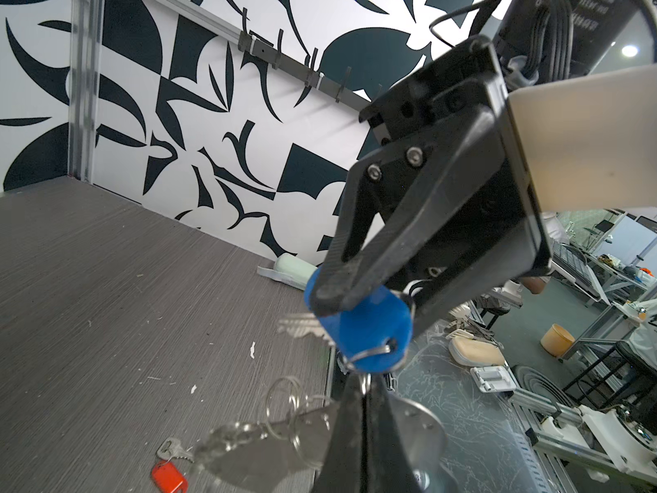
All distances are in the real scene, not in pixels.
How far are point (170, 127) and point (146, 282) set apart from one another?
1.247ft

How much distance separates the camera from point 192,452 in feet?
1.30

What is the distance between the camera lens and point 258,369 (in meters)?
0.52

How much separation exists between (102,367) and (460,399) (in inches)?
26.65

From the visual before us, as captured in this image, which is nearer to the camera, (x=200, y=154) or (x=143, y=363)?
(x=143, y=363)

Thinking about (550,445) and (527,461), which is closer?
(527,461)

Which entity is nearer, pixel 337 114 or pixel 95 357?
pixel 95 357

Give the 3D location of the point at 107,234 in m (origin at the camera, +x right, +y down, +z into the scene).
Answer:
(-0.463, -0.027, 0.652)

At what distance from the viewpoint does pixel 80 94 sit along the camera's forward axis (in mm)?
707

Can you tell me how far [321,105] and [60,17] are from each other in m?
0.54

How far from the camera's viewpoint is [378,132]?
148mm

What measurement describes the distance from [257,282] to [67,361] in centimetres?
33.2

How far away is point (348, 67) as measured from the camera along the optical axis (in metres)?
0.62

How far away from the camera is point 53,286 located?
20.30 inches

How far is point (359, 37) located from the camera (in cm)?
59.8

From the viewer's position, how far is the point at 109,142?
2.528 feet

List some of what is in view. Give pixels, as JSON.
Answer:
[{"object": "grey strap keyring", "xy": [253, 452]}, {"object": "blue-tagged silver key", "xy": [368, 333]}]

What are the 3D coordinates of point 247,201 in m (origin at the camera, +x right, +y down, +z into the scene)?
(-0.220, -0.120, 0.803)
